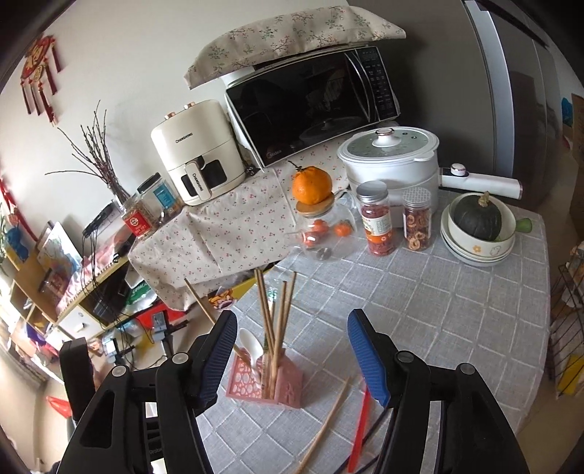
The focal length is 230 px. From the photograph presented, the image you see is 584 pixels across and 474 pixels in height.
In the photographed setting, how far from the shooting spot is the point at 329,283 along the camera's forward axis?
0.443m

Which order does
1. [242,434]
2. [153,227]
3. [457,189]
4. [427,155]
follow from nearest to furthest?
[242,434] → [427,155] → [457,189] → [153,227]

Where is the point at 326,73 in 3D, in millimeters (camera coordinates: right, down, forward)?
(86, -474, 435)

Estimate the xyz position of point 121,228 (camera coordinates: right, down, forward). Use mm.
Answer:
(-718, -118, 731)

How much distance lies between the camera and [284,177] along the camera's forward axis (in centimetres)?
61.7

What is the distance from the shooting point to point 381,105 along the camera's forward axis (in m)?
0.506

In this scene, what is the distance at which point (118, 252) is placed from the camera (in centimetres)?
64.4

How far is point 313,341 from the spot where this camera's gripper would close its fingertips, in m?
0.263

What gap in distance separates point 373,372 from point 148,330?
1.185m

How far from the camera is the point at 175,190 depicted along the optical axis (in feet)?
2.178

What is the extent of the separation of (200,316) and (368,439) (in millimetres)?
832

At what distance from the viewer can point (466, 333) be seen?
0.852 feet

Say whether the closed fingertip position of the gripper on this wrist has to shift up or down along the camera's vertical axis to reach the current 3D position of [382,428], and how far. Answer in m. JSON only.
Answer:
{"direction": "down", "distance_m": 0.199}

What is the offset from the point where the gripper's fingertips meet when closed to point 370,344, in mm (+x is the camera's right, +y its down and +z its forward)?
(31, 1, -43)

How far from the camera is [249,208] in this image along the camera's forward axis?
655 millimetres

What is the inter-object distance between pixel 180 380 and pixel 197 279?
2.402 ft

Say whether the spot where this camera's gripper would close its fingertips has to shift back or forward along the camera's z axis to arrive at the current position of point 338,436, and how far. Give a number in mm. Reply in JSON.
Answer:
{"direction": "forward", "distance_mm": 108}

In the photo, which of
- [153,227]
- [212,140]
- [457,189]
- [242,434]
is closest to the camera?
[242,434]

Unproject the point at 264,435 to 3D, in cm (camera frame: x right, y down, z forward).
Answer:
(-4.5, 28.2, 26.9)

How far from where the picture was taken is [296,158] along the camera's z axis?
23.49 inches

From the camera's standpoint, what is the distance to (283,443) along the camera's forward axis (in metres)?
0.252

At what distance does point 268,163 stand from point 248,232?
0.237m

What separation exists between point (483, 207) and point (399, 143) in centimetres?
21.6

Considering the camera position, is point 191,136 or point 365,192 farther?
point 191,136

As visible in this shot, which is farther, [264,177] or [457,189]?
[264,177]

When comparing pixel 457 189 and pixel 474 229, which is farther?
pixel 457 189

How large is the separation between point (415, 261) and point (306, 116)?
1.448 feet
